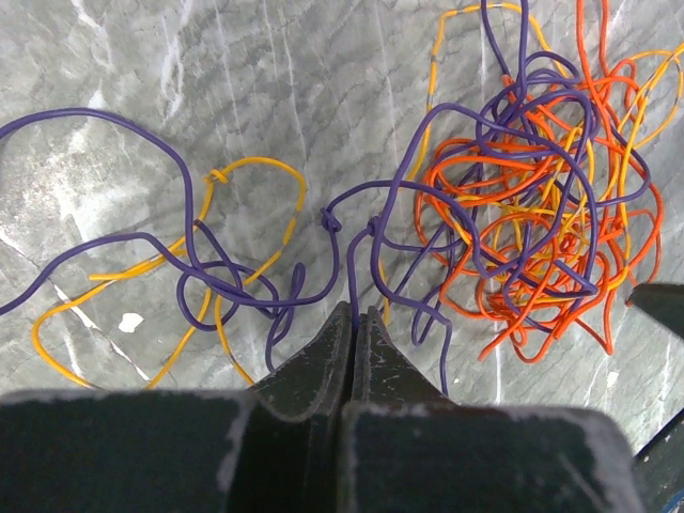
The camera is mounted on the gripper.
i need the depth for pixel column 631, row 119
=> I'd estimate 20.3 centimetres.
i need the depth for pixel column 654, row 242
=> I'd estimate 23.1 centimetres.
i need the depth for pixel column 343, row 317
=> I'd estimate 12.7 centimetres.
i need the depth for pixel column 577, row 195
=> I'd estimate 19.6 centimetres.
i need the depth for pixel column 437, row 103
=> I'd estimate 16.9 centimetres.
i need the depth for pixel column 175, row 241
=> I'd estimate 15.1 centimetres.
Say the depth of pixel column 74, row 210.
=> Its depth is about 13.9 centimetres.
